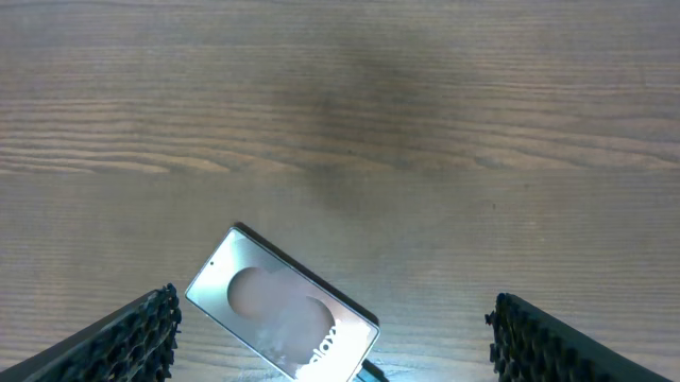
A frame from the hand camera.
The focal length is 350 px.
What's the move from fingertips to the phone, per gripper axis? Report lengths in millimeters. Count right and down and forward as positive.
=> (-38, 162, 147)
